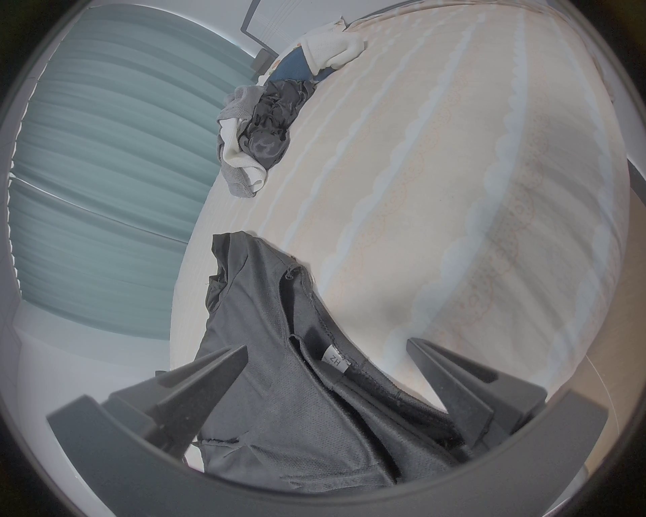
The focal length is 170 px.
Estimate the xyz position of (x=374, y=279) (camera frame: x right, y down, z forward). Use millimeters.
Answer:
(35, 14, 114)

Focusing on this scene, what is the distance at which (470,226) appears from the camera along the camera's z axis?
0.080 m

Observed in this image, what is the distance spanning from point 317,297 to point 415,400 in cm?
10.1

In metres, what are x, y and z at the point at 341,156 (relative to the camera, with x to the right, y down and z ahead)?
(0.020, -0.112, 0.173)

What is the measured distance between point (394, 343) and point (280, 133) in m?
0.385

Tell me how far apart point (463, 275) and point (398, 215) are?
57 millimetres

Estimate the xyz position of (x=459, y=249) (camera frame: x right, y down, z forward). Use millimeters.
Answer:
(76, -5, 82)

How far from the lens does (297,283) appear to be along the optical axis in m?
0.156

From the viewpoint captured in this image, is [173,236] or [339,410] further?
[173,236]

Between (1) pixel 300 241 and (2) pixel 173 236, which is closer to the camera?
(1) pixel 300 241

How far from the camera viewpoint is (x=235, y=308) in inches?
9.23

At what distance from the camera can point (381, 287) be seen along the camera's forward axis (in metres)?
0.109

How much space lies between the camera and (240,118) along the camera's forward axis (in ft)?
0.795

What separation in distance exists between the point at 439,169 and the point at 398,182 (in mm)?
32

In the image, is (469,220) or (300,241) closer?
(469,220)

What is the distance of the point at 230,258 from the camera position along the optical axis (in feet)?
0.933

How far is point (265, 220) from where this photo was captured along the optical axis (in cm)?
24.9

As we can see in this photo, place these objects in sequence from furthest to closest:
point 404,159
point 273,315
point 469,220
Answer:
1. point 273,315
2. point 404,159
3. point 469,220

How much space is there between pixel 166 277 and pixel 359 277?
85.57 inches

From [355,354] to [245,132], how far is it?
14.93 inches

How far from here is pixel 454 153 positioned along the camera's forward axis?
0.092 m

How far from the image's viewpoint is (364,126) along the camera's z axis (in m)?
0.161

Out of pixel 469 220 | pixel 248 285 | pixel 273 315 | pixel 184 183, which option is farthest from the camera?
pixel 184 183
